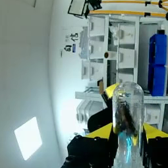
The range from the camera to point 101,19 is 1.78 m.
From where the picture was taken, point 50,0 is about 2.41 m away.
Measured from the camera, point 25,87 is 2.19 m away.
The distance between the lens and point 43,78 is 2.66 m.
Looking through the camera, point 108,2 is about 1.80 m away.
The depth at point 56,147 is 3.10 m.
Point 44,133 sits 2.70 m from the camera.
